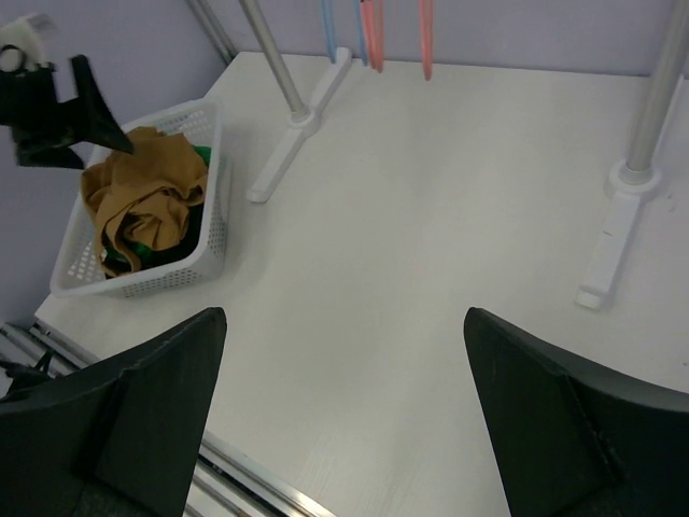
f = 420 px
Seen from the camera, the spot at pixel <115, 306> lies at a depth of 0.70 m.
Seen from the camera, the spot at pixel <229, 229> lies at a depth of 0.70 m.
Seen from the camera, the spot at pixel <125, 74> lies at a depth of 0.81 m.
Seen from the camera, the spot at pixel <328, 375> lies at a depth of 0.53 m.
